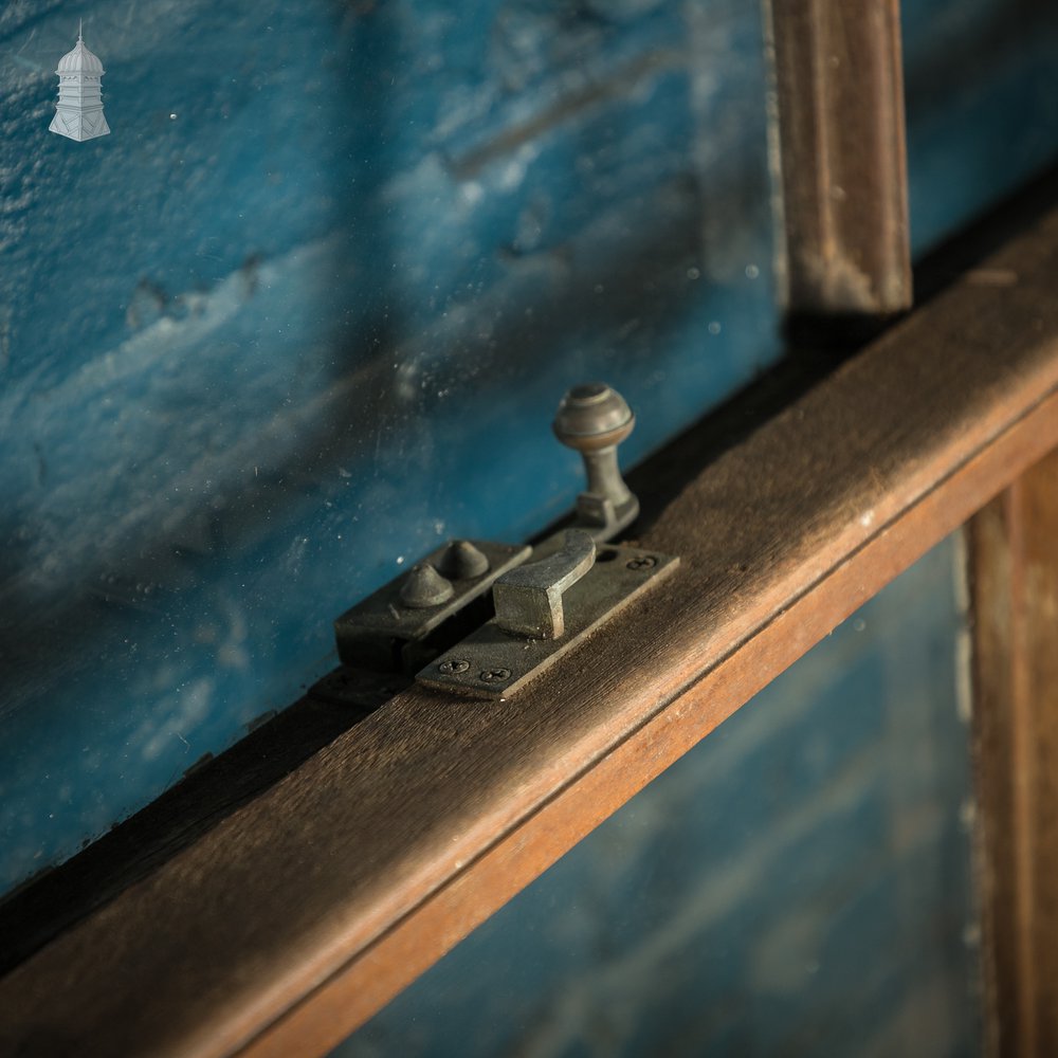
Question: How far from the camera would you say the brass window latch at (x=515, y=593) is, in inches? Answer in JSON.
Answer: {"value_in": 19.4}

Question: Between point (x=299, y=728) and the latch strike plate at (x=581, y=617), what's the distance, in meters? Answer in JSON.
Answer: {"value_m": 0.064}

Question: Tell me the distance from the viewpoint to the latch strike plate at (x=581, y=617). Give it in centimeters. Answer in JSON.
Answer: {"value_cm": 50.6}

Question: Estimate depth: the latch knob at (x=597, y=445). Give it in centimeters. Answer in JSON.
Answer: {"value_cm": 52.0}

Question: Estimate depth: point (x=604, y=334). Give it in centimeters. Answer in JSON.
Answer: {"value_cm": 58.1}

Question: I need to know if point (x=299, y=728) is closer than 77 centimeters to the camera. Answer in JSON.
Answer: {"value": true}

